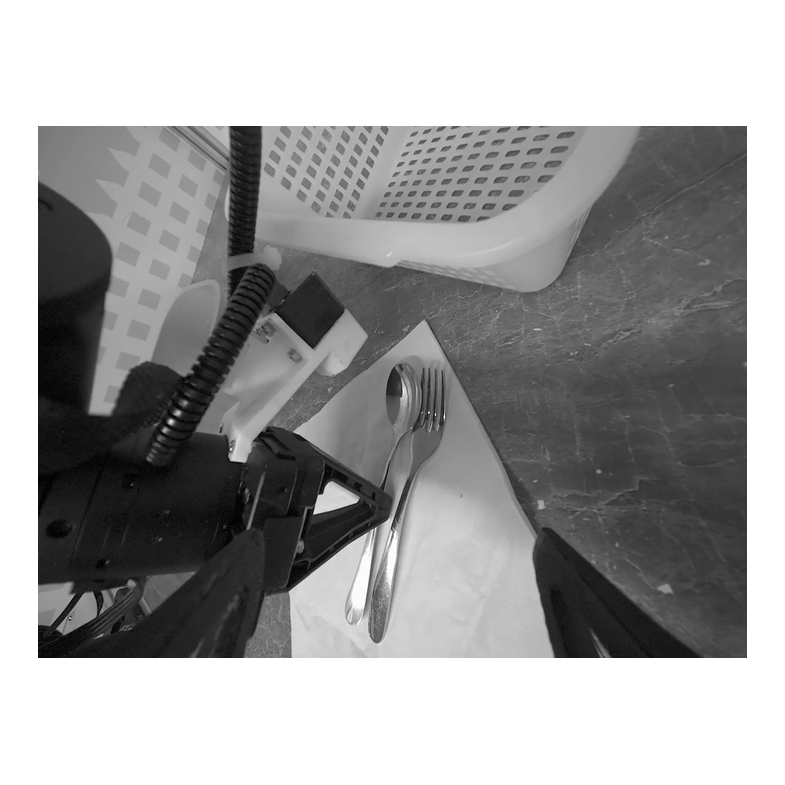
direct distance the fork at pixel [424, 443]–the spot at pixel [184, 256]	0.691 m
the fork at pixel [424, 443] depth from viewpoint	0.201 m
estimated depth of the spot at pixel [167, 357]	0.392 m
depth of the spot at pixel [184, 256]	0.624 m
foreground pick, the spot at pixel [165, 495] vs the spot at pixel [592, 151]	the spot at pixel [592, 151]
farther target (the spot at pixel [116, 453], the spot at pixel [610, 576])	the spot at pixel [610, 576]
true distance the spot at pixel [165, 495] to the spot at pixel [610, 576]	0.191 m
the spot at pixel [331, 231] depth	0.136 m
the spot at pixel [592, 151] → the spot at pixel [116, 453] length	0.175 m
